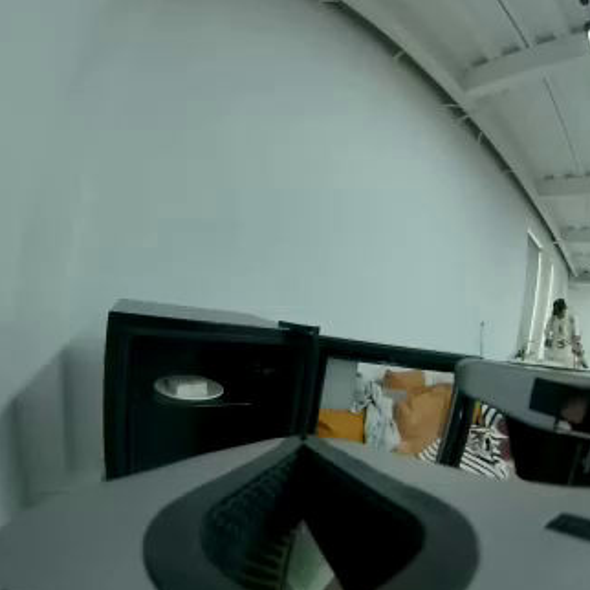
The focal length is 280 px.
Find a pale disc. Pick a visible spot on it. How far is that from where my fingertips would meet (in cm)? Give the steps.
Where the fingertips would meet: at (323, 431), depth ≈ 11.0 cm
Pale disc: at (189, 387), depth ≈ 52.6 cm
Forward = object depth − fingertip depth = 52.6 − 11.0 = 41.6 cm
Right of the fingertips ≈ -24.1 cm
Down from the fingertips ≈ 11.5 cm
Distance = √(forward² + right² + down²) = √(41.6² + (-24.1)² + 11.5²) = 49.4 cm
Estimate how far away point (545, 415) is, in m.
0.12
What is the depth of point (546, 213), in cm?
263.1
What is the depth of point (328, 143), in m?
1.08
